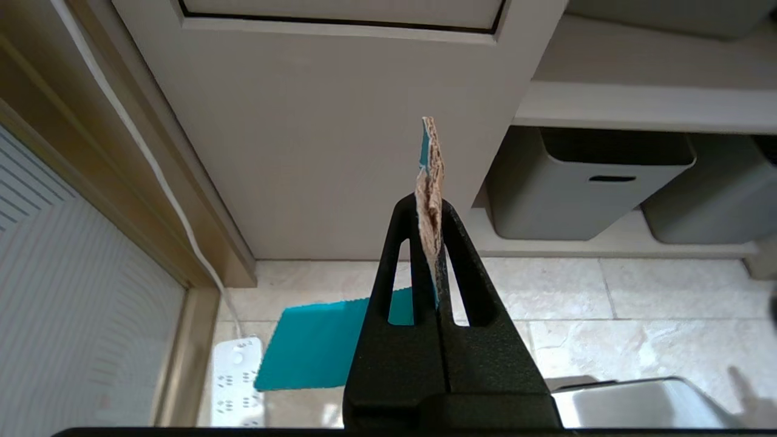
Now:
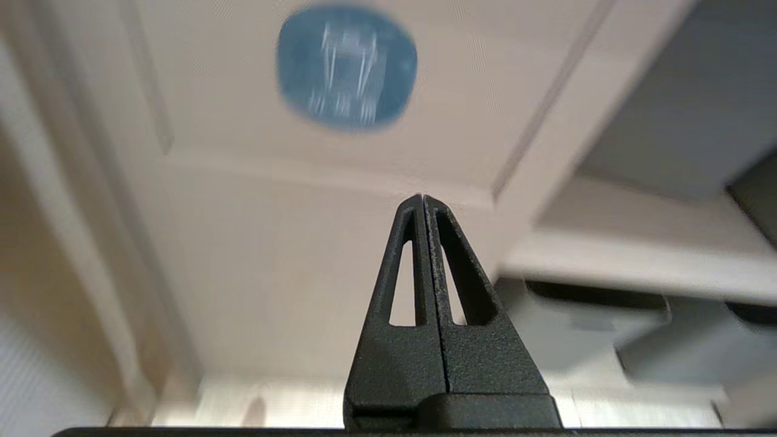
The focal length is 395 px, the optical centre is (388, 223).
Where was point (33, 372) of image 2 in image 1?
[116, 249]
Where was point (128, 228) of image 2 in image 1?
[162, 114]
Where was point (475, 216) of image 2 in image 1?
[478, 64]
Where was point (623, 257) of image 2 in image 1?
[642, 103]
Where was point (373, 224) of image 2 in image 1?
[380, 84]
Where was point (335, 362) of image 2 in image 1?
[369, 239]
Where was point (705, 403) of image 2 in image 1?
[735, 259]
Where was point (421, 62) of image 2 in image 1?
out of view
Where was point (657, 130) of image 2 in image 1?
out of view
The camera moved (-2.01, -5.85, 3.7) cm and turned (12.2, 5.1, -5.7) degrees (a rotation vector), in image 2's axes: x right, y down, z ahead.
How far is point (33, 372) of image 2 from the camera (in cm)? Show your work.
Match in image 1: (116, 249)
Lens distortion: small
Without the rotation = (116, 249) rotated by (-12.2, -5.1, 5.7) degrees = (45, 308)
Disparity in y = 308 − 372 = -64 px
Pixels from centre = 308 − 223 = 85 px
Depth = (focal length × move down − pixels from centre × move ahead) / disparity = (395 × (-5.85) − 85 × 3.7) / (-64) = (-2310.75 − 314.5) / (-64) = -2625.25 / (-64) = 41.0 cm
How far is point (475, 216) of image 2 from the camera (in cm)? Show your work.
Match in image 1: (478, 64)
Lens distortion: small
Without the rotation = (478, 64) rotated by (-12.2, -5.1, 5.7) degrees = (448, 164)
Disparity in y = 164 − 216 = -52 px
Pixels from centre = 164 − 223 = -59 px
Depth = (focal length × move down − pixels from centre × move ahead) / disparity = (395 × (-5.85) − (-59) × 3.7) / (-52) = (-2310.75 − (-218.3)) / (-52) = -2092.45 / (-52) = 40.2 cm
